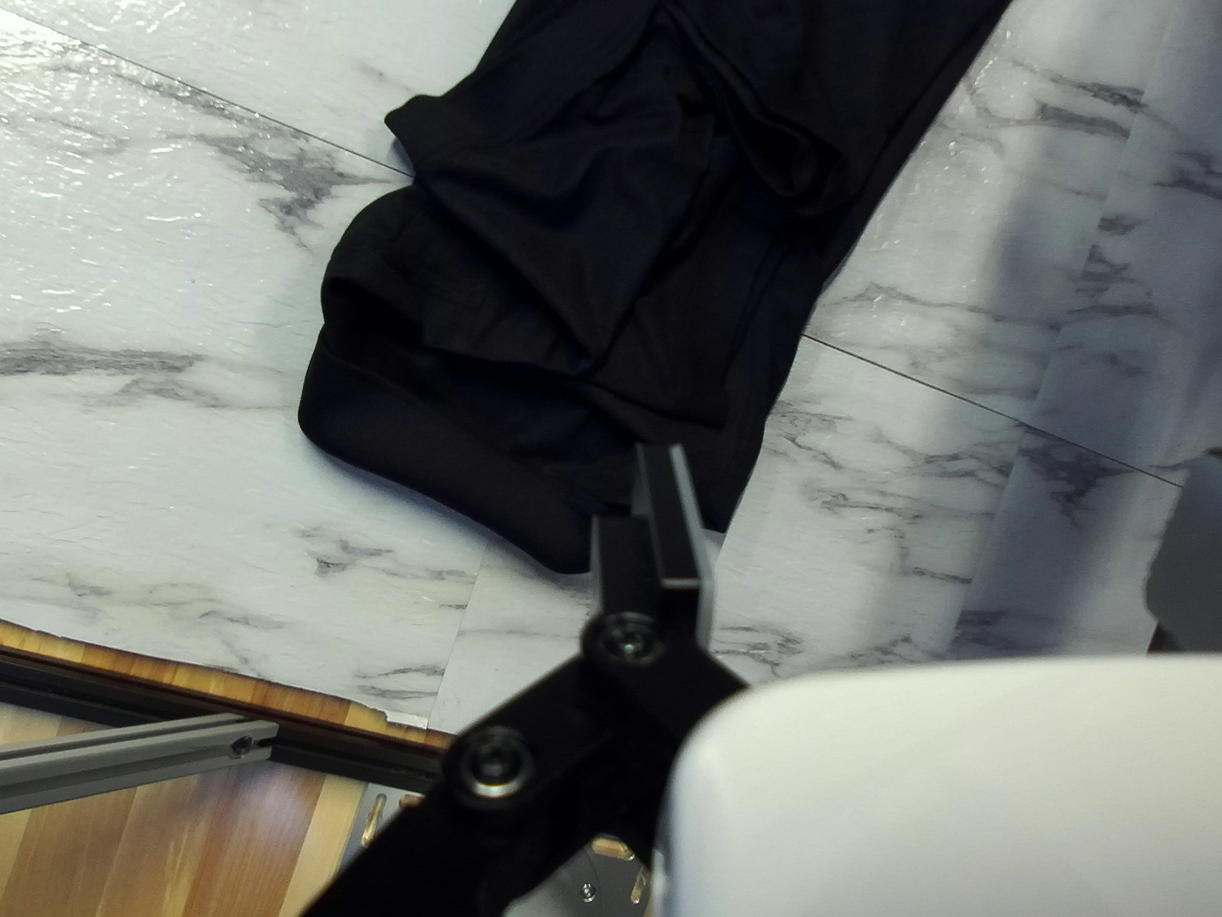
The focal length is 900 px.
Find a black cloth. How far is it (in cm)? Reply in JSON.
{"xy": [664, 148], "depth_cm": 45.2}
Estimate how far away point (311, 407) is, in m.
0.437
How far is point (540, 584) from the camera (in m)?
0.497
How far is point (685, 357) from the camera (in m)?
0.476
